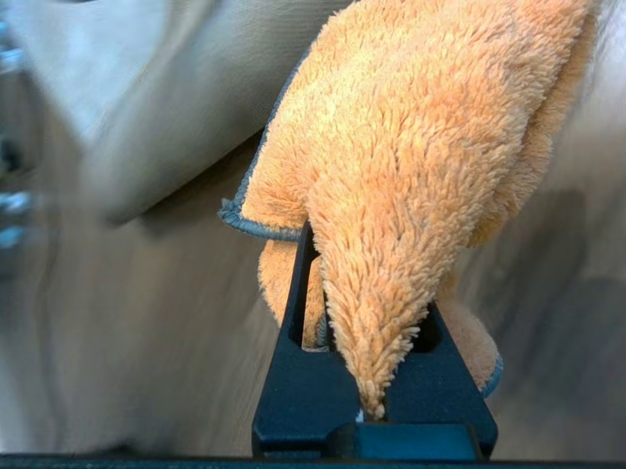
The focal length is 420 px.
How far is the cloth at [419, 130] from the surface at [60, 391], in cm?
roughly 117 cm
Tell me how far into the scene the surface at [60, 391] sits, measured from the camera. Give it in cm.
roughly 99 cm
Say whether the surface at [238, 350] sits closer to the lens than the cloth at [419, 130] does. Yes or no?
no
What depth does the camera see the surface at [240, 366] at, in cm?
roughly 47 cm
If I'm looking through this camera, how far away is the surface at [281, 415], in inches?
roughly 3 in
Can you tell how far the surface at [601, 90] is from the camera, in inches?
roughly 8 in
